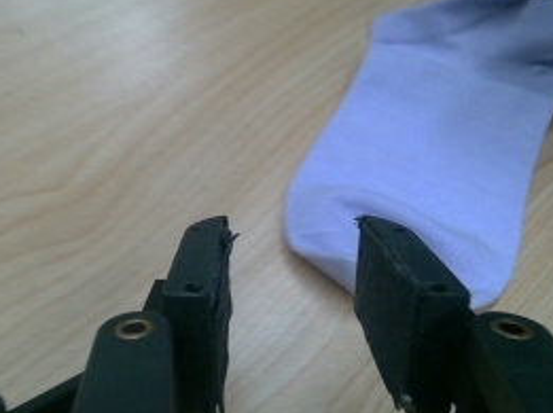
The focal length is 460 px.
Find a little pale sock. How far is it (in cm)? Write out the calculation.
Pixel: (422, 157)
Endpoints: (344, 102), (533, 170)
Span in pixels = sqrt((533 - 344)**2 + (170 - 102)**2) = 201 px
True span ~ 8.0 cm
Depth = focal length * true span / span in pixels = 460 * 8.0 / 201 = 18.3 cm
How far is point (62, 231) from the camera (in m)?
0.164
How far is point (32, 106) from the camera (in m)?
0.197
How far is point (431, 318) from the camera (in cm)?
6.9
